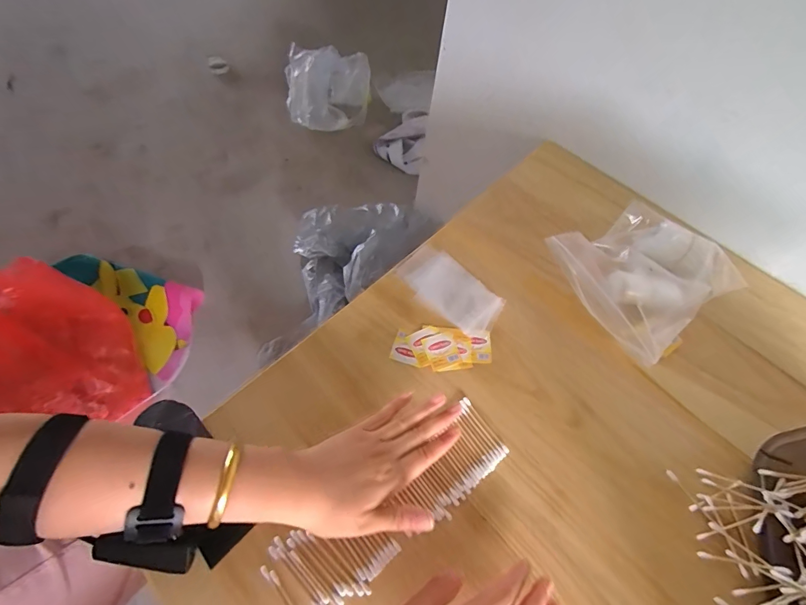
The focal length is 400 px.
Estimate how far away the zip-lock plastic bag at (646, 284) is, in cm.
51.4
